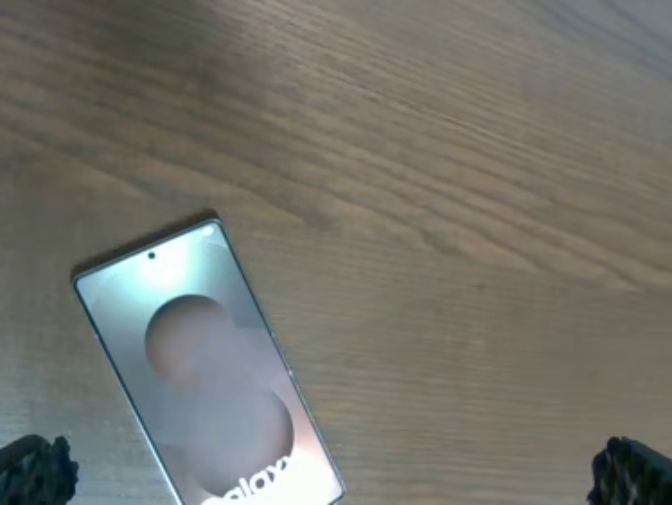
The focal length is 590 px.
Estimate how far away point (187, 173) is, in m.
0.31
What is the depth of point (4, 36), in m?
0.27
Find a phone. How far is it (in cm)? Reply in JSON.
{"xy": [182, 329], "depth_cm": 28.6}
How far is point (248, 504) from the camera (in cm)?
29.1
